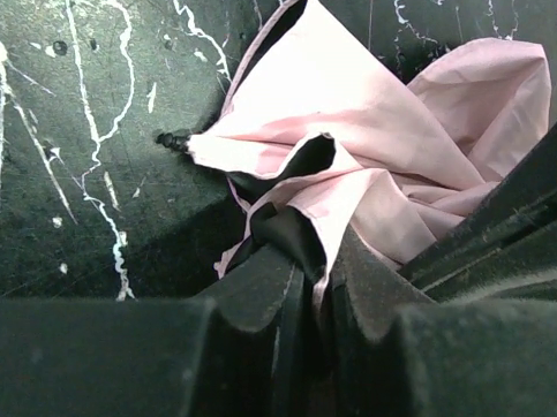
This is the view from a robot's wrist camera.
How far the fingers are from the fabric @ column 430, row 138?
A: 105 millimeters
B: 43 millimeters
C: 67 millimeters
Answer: B
